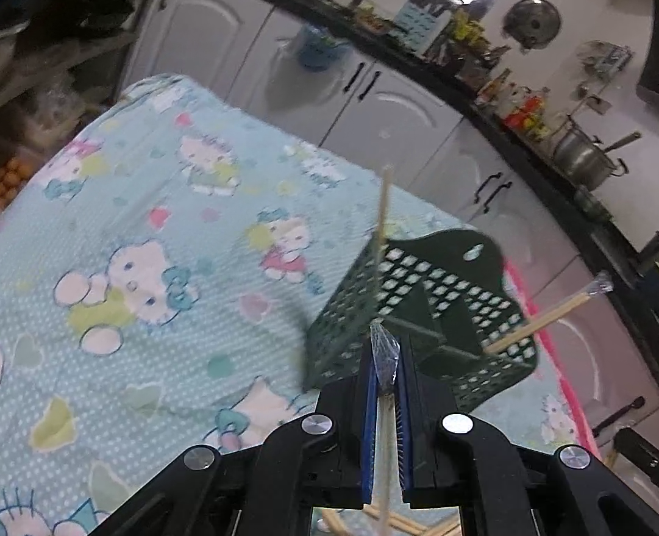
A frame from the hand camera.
The camera's distance to the point at <202, 205> comes out to 39 centimeters.
The camera's distance to the point at <290, 406> comes out to 28 centimeters.
The camera's distance to the point at <135, 213> comes out to 33 centimeters.
The camera's distance to the point at <201, 240> comes out to 35 centimeters.
The camera's distance to the point at <369, 518> comes out to 24 centimeters.
The camera's distance to the point at <181, 96> comes out to 51 centimeters.
